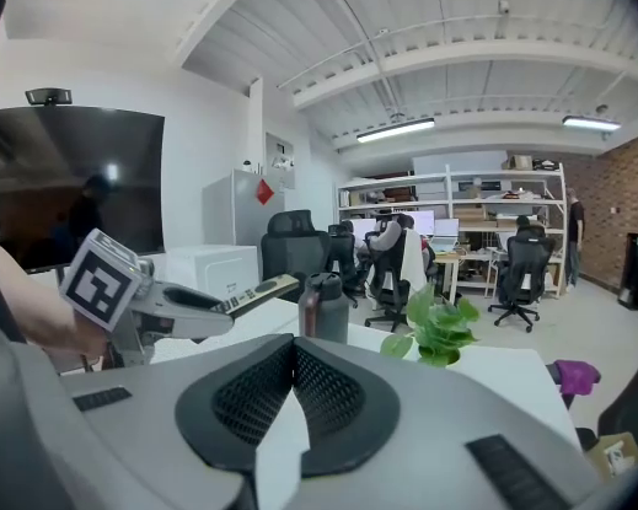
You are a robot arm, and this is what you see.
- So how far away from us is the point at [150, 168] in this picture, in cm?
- Approx. 60.6 centimetres.
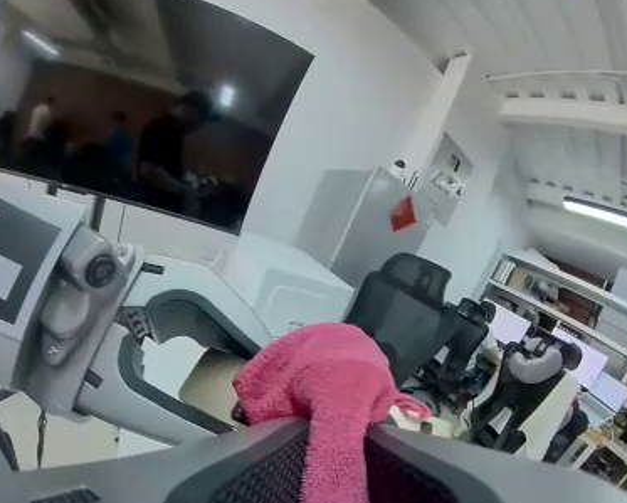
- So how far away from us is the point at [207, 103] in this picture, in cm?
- Approx. 76.7 centimetres.
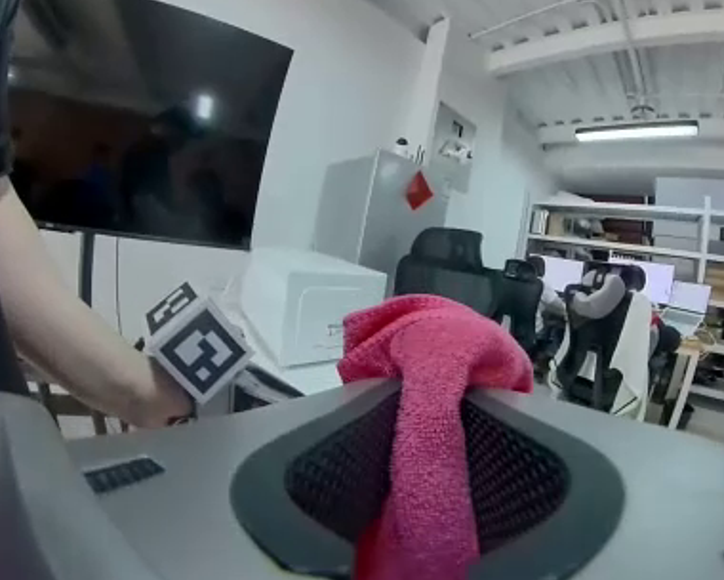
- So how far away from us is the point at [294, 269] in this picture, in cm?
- Approx. 69.5 centimetres.
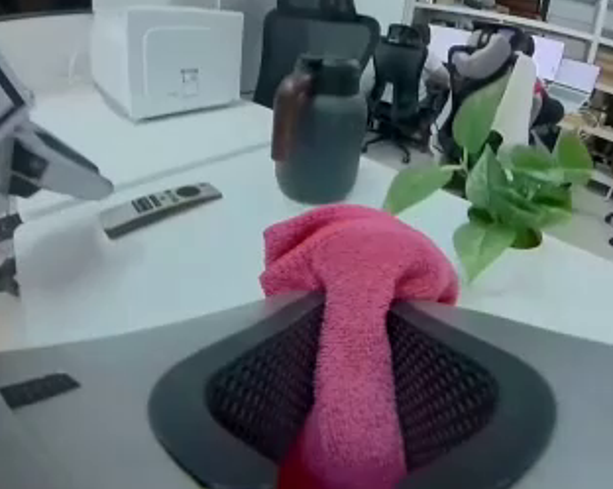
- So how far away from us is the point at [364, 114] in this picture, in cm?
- Approx. 37.7 centimetres.
